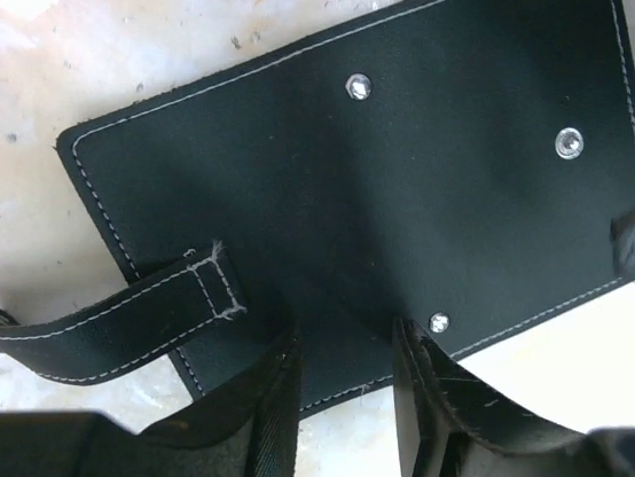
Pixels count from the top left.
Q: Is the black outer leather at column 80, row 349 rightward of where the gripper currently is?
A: Nope.
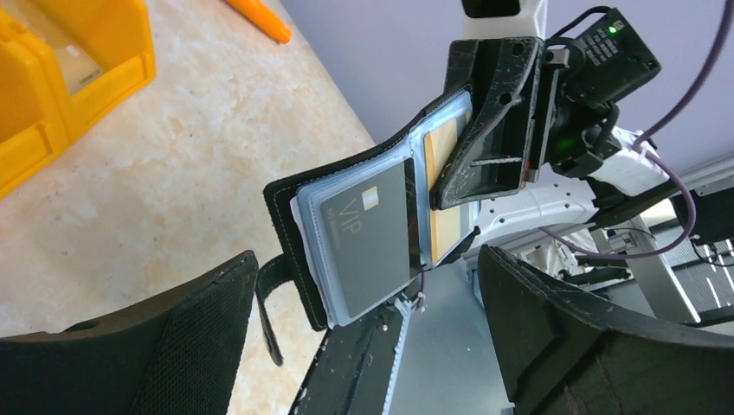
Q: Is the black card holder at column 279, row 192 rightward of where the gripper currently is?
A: Nope.
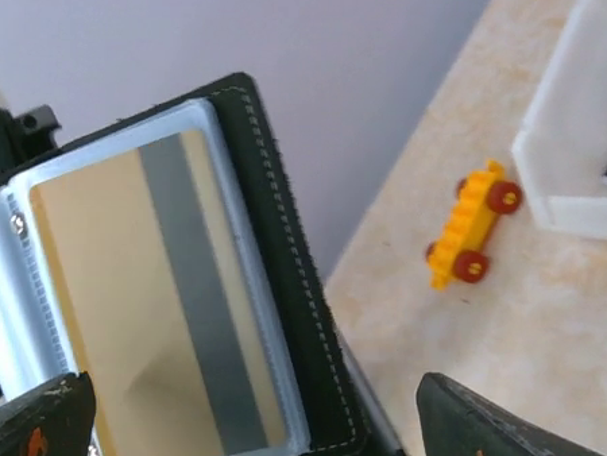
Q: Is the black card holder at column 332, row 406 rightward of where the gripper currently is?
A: Yep.
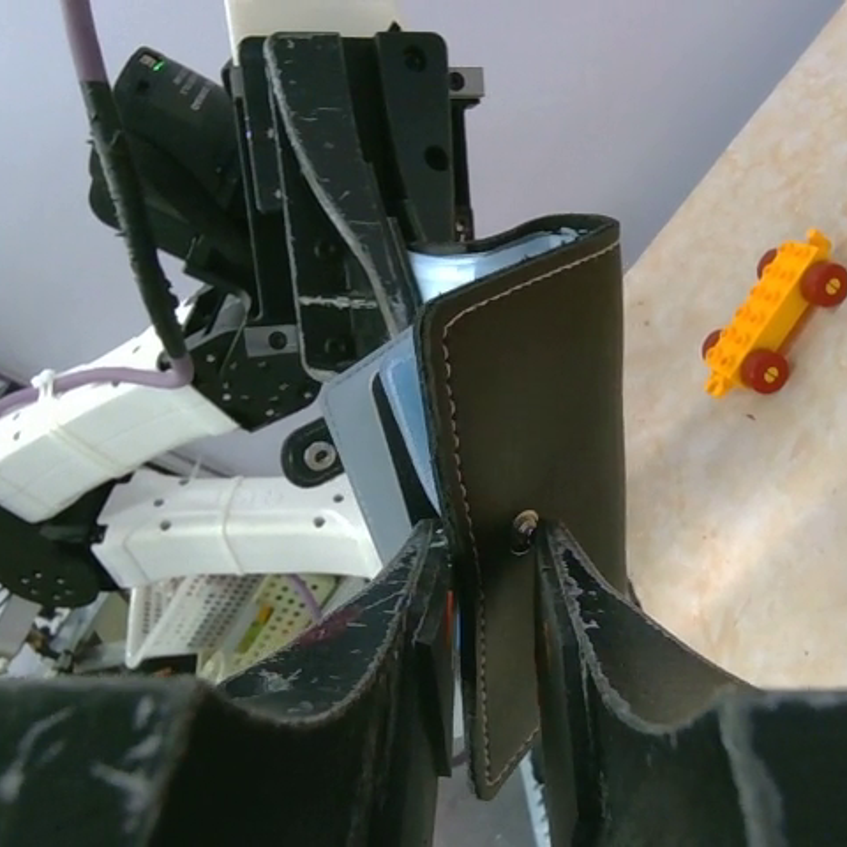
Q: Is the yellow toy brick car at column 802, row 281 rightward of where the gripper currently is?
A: Yep.
